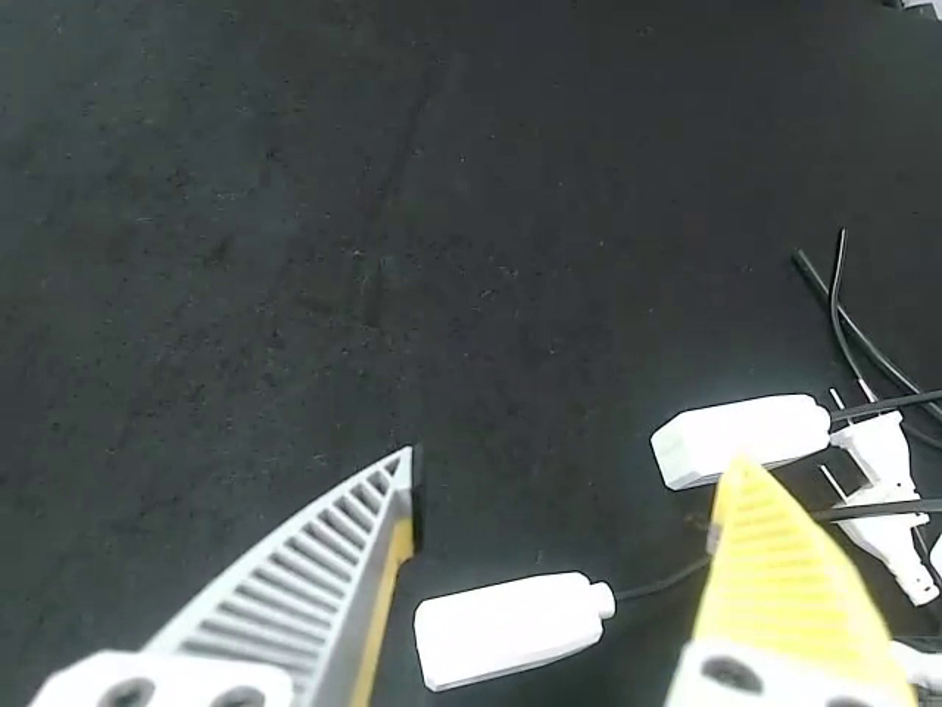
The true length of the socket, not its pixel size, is 5.7cm.
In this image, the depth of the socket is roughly 17.3cm.
